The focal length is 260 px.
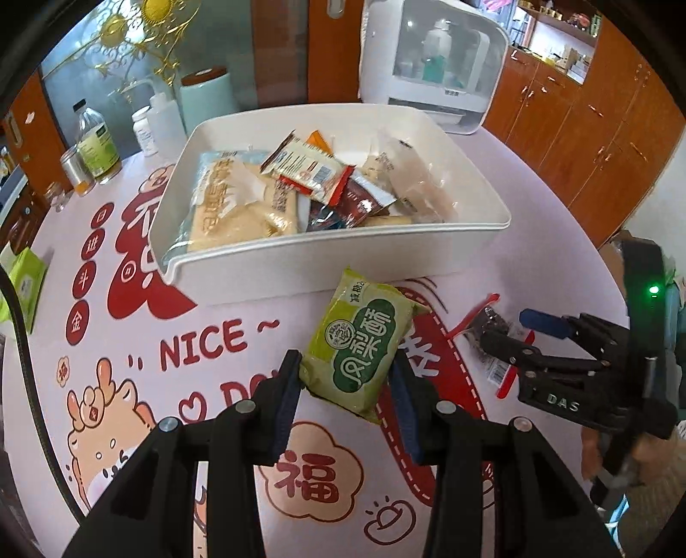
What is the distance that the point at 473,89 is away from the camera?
342 millimetres

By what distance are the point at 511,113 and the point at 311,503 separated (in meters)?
2.236

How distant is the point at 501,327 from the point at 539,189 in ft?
1.245

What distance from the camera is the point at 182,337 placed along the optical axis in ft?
0.697

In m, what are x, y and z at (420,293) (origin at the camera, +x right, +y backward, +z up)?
(0.079, -0.252, -0.003)

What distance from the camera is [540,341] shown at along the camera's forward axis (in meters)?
0.232

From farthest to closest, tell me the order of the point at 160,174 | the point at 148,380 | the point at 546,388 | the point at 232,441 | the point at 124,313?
the point at 160,174, the point at 124,313, the point at 148,380, the point at 546,388, the point at 232,441

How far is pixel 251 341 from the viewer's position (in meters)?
0.218

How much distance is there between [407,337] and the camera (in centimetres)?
22.9

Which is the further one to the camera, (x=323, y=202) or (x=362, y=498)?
(x=323, y=202)

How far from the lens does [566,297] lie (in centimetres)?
26.5

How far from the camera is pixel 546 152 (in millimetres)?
1179

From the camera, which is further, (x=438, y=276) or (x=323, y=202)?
(x=438, y=276)

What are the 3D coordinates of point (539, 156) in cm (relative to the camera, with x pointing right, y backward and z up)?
(136.1, -124.8, 92.4)

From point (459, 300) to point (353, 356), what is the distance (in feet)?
0.613

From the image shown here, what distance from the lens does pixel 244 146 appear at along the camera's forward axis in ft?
1.018

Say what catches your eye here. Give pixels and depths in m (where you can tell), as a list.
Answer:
- green tissue pack (23, 279)
- green snack packet (360, 338): 0.109 m
- tin (77, 171)
- white appliance (433, 64)
- white bin (334, 246): 0.180 m
- pale green canister (205, 98): 0.309 m

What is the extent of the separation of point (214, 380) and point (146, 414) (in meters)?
0.083
